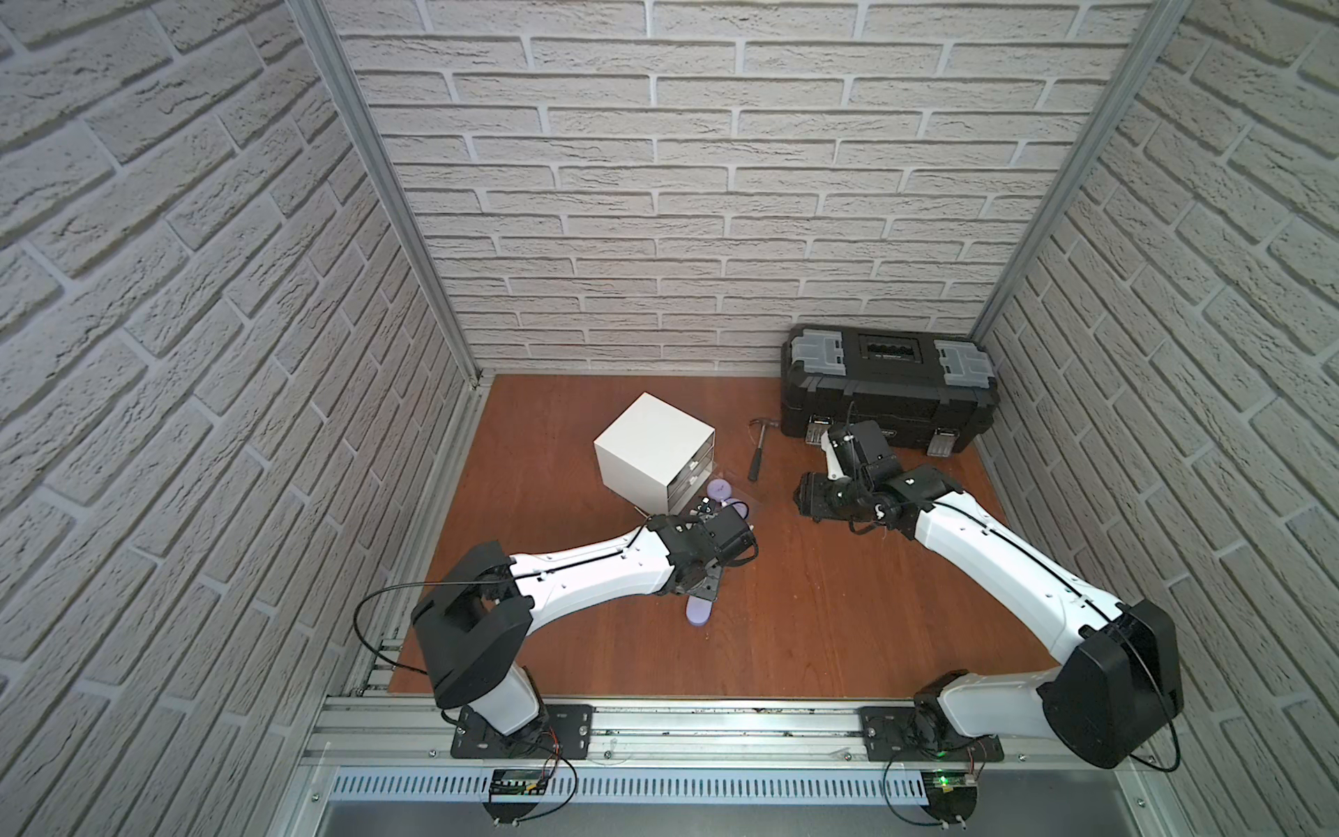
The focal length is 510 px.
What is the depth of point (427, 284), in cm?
103.1
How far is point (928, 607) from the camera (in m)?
0.877
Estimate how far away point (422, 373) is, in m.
1.045
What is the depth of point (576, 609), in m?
0.507
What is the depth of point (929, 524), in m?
0.549
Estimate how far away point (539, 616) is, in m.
0.454
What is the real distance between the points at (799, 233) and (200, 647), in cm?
107.0
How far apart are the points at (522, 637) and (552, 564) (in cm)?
7.7
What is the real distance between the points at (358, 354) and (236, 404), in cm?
24.7
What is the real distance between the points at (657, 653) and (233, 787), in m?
0.554
